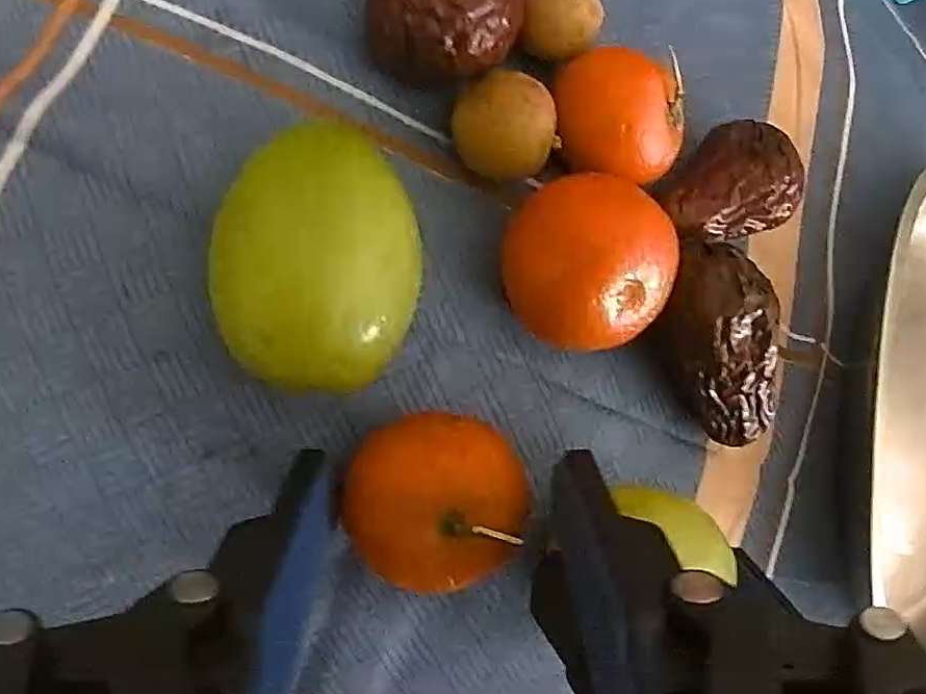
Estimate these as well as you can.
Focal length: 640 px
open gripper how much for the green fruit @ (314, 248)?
Roughly 3.6 cm.

